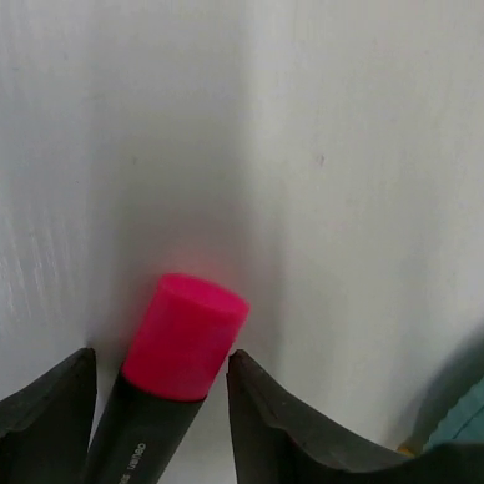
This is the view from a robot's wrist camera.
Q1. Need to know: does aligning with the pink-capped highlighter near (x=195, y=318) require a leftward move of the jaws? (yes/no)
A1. no

